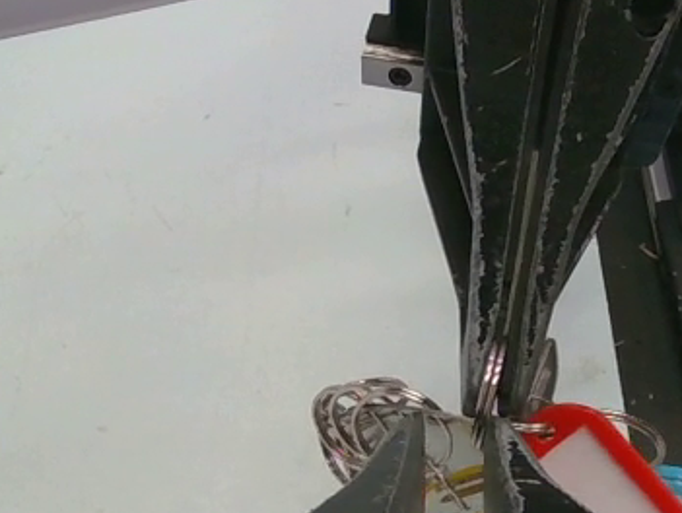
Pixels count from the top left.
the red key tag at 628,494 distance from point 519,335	36 millimeters.
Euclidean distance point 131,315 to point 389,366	194 millimeters.
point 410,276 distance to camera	494 millimeters.
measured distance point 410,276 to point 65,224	284 millimeters.
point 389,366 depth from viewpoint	460 millimeters.
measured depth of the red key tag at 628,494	127 millimeters.
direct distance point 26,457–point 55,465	24 millimeters.
